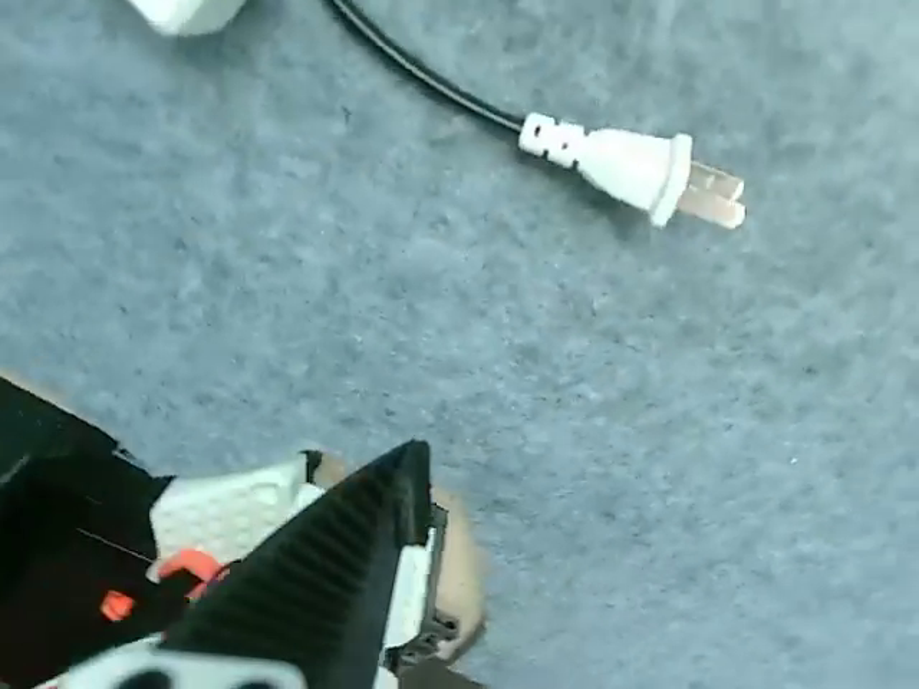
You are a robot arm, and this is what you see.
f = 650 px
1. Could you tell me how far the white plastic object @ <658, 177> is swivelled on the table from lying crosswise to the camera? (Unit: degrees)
22
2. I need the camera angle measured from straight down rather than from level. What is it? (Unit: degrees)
33
